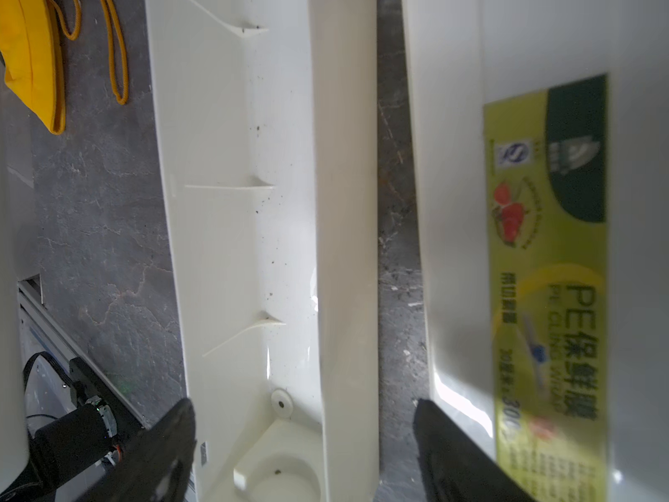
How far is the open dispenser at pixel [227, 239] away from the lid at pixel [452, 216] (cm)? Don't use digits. Twelve centimetres
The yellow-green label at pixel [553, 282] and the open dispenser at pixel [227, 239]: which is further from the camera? The open dispenser
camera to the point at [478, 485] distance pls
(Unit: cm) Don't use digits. Six centimetres
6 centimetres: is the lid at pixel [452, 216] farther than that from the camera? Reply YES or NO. YES
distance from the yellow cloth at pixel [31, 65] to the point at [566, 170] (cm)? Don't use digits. Forty-seven centimetres
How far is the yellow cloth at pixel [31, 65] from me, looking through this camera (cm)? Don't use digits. Twenty-eight centimetres
